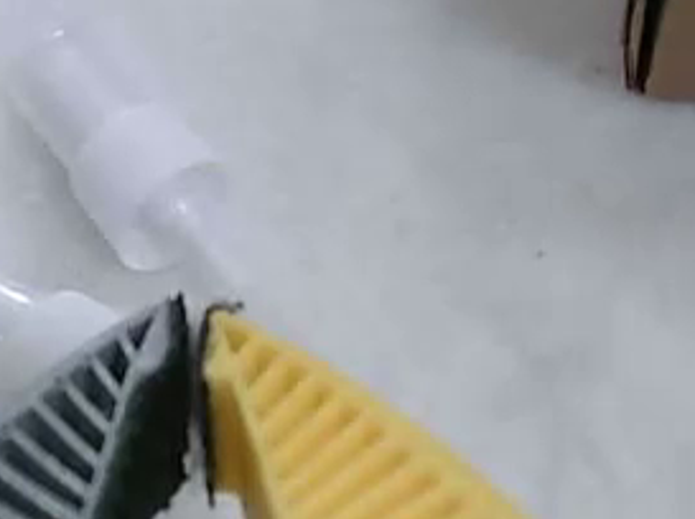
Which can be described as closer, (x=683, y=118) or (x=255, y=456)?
(x=255, y=456)

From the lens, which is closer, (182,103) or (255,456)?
(255,456)

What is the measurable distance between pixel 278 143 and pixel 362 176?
0.054ft

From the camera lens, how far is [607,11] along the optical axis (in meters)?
0.208

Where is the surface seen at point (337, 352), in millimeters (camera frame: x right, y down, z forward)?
(-2, 15, 185)

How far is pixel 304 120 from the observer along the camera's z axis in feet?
0.669

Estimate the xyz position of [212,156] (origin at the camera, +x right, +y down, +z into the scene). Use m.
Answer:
(-0.023, -0.017, 0.192)

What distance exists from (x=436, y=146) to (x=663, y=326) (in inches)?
1.87

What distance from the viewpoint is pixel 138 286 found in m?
0.194

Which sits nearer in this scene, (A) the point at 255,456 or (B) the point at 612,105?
(A) the point at 255,456

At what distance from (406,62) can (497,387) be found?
0.062 metres

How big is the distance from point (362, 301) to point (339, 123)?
1.35 inches

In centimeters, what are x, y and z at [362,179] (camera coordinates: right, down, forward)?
(0.3, -1.4, 19.8)

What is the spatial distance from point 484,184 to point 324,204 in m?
0.027

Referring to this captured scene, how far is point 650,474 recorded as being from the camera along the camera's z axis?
6.84 inches

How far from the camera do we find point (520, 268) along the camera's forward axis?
0.619 ft

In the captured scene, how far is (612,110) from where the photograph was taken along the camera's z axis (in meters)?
0.199

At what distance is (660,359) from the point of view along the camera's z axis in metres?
0.181

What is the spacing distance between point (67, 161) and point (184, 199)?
0.077 feet

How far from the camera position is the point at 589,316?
18.4 cm

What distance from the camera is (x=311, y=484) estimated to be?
10.5 cm
